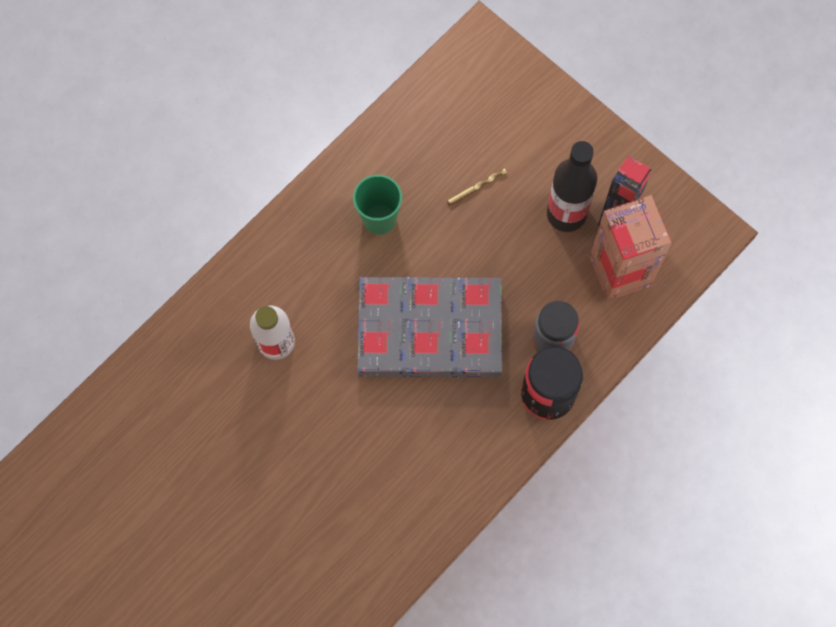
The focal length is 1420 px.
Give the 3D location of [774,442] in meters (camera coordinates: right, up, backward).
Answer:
(0.661, -0.240, -2.632)

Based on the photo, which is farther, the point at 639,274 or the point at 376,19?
the point at 376,19

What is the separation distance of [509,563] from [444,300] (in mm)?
728

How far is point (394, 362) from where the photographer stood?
2010mm

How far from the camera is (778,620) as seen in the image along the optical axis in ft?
8.332

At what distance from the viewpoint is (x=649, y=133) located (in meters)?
2.812

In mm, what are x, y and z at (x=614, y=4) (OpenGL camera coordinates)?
(400, 629, -2895)

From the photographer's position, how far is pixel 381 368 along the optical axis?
2.007 meters

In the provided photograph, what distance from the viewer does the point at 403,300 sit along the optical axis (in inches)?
80.16

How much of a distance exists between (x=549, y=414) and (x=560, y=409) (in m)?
0.029

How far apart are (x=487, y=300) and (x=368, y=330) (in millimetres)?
175

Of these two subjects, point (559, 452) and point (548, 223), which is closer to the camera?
point (548, 223)

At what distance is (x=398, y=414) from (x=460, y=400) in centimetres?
9.1

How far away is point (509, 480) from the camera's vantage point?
78.44 inches

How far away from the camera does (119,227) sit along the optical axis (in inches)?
108.99

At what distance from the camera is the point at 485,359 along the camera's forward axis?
2010 mm

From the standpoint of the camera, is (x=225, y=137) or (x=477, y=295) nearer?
(x=477, y=295)
